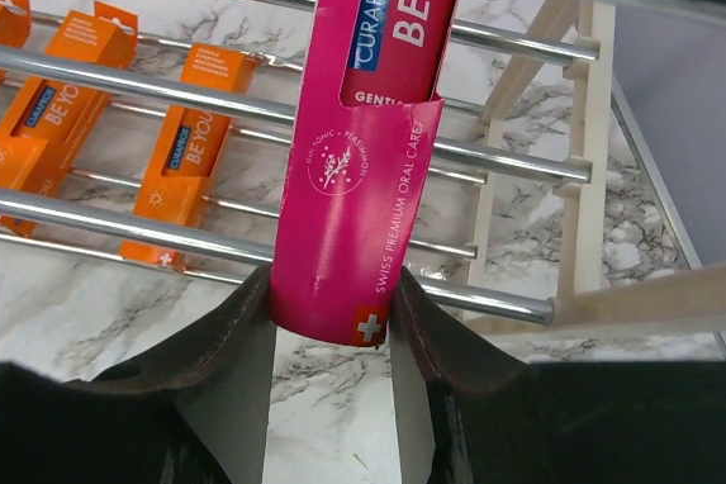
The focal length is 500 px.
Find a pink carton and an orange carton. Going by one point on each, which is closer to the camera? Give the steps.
Pink carton: pixel (359, 157), depth ≈ 11.9 cm
Orange carton: pixel (179, 176), depth ≈ 32.2 cm
Comparison: 11.9 < 32.2
Answer: pink carton
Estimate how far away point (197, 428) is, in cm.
7.0
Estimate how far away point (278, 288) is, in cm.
12.9
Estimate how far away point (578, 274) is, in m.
0.185
